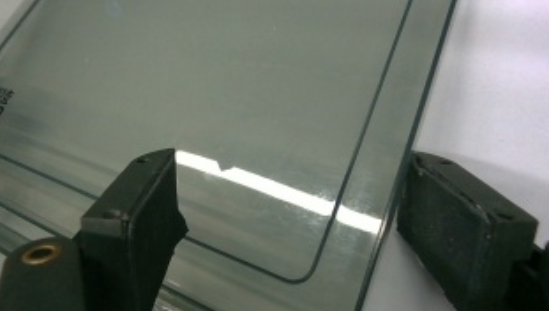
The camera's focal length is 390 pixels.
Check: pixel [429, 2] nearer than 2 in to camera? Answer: No
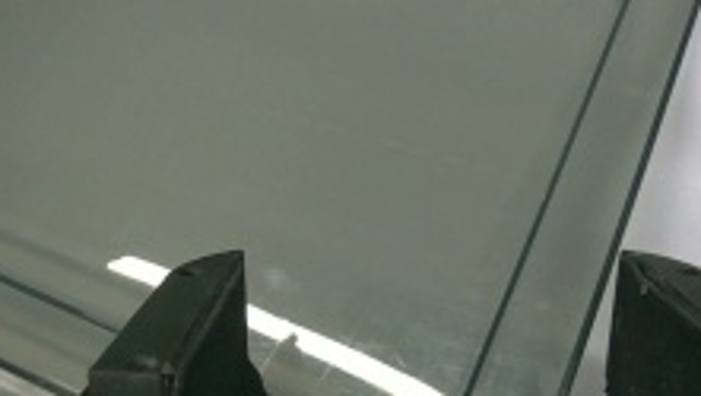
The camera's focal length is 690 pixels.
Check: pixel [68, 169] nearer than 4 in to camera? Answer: No
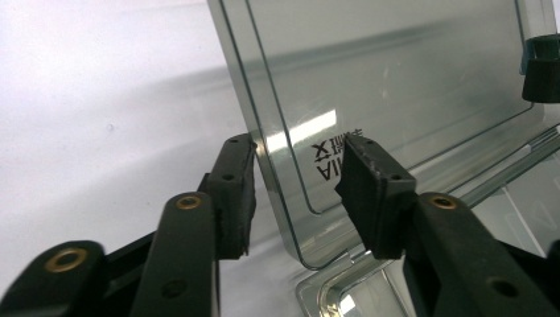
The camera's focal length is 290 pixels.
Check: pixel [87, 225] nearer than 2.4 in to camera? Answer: No
